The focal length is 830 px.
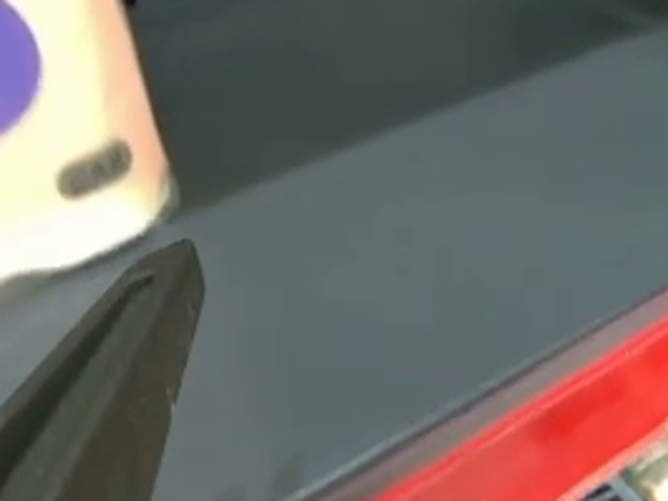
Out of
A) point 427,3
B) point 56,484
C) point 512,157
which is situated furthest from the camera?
point 427,3

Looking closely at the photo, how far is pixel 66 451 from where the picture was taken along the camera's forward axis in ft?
0.300

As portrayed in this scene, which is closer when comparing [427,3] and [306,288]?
[306,288]

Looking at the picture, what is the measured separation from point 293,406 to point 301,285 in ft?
0.178

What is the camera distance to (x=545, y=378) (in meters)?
0.249

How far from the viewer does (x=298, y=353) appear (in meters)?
0.266

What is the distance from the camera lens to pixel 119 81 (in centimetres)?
29.2

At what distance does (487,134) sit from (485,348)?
12.5 cm

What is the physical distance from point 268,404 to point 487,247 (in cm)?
9.7

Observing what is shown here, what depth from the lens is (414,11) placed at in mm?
456

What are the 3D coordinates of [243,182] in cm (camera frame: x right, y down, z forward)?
(-3.5, -2.6, 34.4)

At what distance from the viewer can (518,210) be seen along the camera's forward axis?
0.310m

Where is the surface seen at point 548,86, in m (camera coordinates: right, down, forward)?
(0.098, -0.075, 0.379)

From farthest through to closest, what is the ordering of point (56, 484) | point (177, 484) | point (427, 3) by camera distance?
1. point (427, 3)
2. point (177, 484)
3. point (56, 484)

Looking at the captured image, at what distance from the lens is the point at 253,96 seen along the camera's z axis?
39.6 centimetres

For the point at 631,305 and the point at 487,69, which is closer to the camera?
the point at 631,305

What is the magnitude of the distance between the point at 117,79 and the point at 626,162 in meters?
0.190

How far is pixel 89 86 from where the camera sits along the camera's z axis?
0.927ft

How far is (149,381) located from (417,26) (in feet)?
1.174

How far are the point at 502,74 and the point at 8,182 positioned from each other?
0.722ft

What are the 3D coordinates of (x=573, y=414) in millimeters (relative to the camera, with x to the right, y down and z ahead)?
(75, 52, 252)

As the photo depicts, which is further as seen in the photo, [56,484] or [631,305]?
[631,305]

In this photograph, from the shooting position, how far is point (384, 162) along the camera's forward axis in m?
0.345
